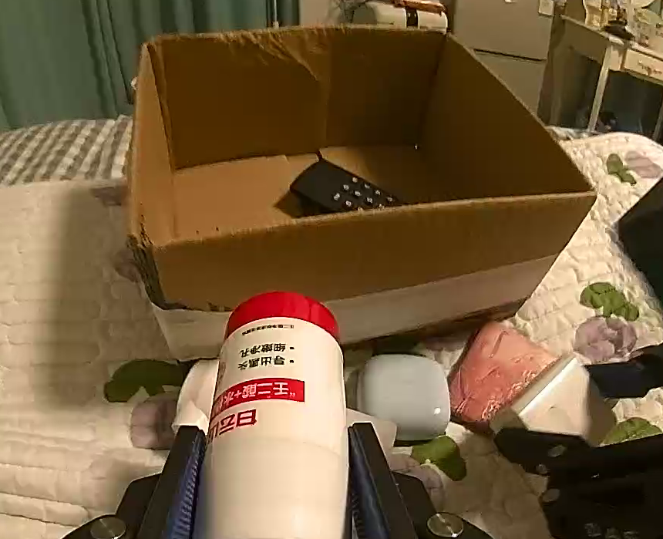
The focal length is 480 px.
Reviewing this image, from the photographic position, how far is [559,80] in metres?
1.891

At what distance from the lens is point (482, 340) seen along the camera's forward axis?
0.274 m

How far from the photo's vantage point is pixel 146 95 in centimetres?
23.4

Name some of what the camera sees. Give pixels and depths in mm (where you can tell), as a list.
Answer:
- open cardboard box [368, 252]: 189 mm
- cluttered desk [654, 52]
- black remote [340, 190]: 313 mm
- red cap [283, 310]: 126 mm

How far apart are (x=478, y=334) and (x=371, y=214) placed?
0.142m

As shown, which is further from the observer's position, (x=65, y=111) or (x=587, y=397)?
(x=65, y=111)

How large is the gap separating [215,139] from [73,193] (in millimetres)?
116

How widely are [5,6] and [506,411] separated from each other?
65.44 inches

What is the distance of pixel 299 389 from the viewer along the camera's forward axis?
104mm

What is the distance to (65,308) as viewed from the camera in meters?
0.253

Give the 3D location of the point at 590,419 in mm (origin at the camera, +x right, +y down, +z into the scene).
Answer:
(131, 69, 203)

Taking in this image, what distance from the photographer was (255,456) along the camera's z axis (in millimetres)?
89

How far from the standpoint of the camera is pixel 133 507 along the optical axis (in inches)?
2.95

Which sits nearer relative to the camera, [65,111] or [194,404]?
[194,404]

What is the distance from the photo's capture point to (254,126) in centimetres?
33.7

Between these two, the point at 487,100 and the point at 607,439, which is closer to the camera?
the point at 607,439

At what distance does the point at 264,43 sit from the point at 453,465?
0.915 ft

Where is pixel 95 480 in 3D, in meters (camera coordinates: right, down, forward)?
(-0.101, 0.090, 0.172)
